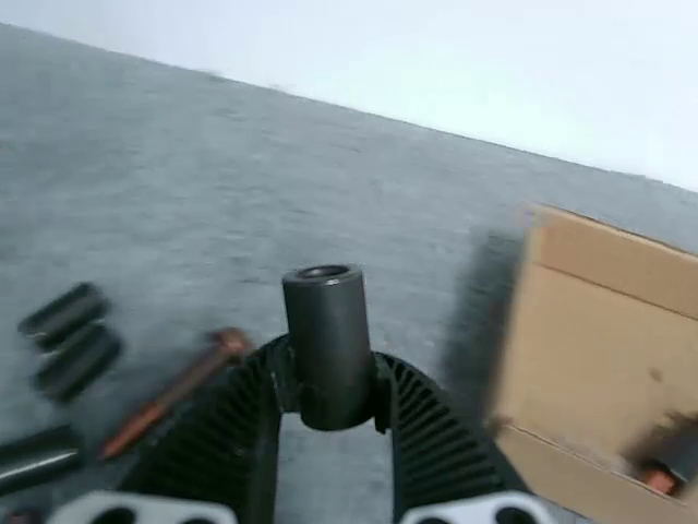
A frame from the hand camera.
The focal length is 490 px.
longest extent of the dark sleeve (m): 0.038
the dark sleeve camera range (m): 0.105
width across the dark sleeve (m): 0.017
